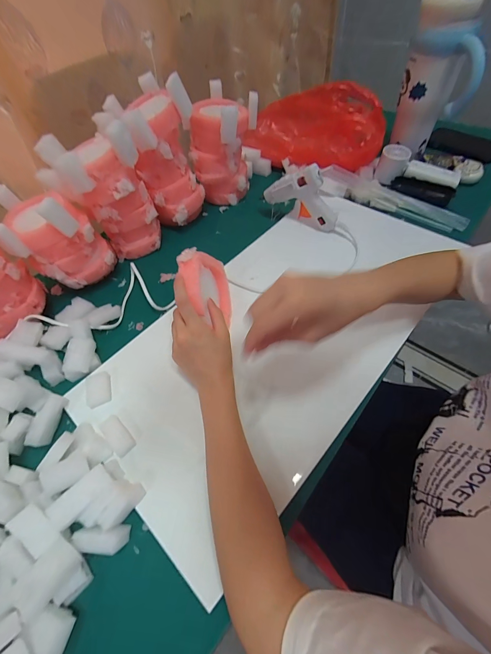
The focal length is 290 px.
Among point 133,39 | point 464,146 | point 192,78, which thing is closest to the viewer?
point 133,39

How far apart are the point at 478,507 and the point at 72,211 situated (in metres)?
0.604

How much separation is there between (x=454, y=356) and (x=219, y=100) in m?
1.279

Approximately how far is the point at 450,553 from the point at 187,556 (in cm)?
22.5

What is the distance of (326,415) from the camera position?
35.1cm

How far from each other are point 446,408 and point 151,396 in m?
0.360

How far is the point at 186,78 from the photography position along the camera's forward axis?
2.329 feet

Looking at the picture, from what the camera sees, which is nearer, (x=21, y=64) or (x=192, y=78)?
(x=21, y=64)

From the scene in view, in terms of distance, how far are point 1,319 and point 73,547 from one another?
32.8 cm

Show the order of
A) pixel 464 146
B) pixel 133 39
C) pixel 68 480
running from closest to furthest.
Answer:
pixel 68 480
pixel 133 39
pixel 464 146

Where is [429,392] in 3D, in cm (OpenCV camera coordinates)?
(37.0, 13.1, 57.9)

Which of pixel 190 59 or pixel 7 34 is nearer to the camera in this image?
pixel 7 34

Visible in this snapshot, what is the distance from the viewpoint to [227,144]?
0.497 m

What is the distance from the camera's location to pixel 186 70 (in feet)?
2.236

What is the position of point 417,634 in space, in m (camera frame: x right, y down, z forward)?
(0.103, 0.185, 0.173)

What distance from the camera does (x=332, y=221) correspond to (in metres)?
0.501

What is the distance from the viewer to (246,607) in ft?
0.729

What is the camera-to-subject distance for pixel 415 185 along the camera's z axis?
55.9cm

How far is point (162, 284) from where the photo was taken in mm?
497

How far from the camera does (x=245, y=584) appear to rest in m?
0.229

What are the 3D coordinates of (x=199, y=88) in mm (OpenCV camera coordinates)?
(-121, -622, 747)

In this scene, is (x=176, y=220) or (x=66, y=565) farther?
(x=176, y=220)

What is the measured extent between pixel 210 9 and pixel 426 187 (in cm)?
70.4
